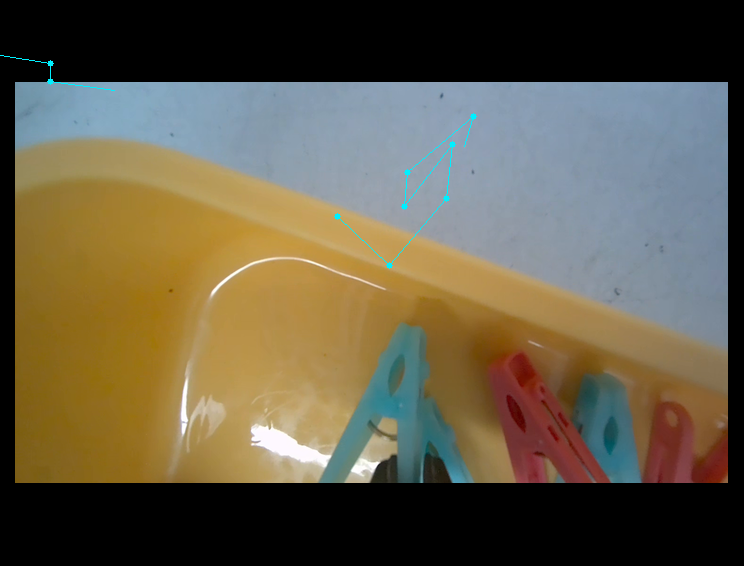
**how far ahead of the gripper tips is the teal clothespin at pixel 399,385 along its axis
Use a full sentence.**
The fingertips would draw level with the teal clothespin at pixel 399,385 after a forward move of 0.7in.

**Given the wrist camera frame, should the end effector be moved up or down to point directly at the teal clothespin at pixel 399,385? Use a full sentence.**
In the wrist camera image, pointing straight at the teal clothespin at pixel 399,385 requires the gripper to move up.

